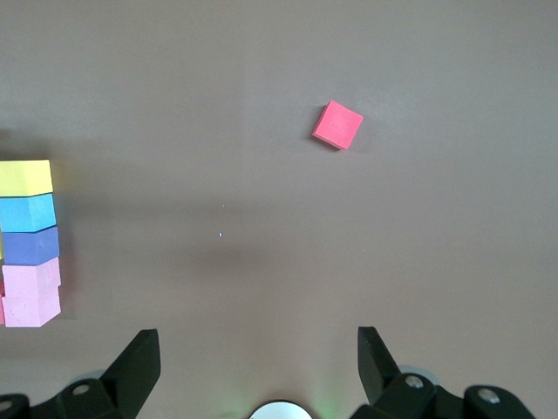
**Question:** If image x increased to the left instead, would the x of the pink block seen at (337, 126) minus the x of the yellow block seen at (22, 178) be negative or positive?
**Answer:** Negative.

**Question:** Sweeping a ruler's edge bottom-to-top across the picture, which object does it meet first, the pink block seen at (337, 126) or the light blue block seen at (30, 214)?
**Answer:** The light blue block.

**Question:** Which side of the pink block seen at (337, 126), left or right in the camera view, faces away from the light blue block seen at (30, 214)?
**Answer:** Right.

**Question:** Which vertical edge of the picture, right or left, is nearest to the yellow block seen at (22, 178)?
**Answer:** Left.

